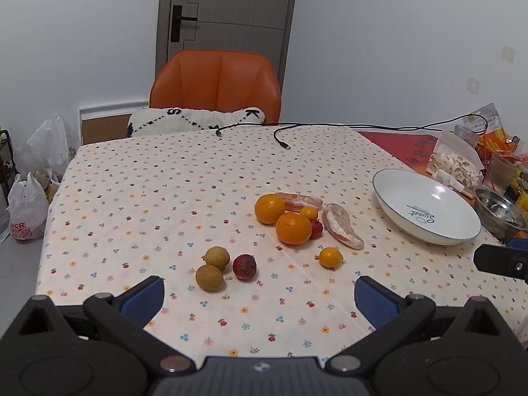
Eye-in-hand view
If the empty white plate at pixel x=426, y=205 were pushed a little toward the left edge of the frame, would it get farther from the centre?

no

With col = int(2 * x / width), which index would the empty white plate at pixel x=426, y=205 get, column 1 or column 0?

column 1

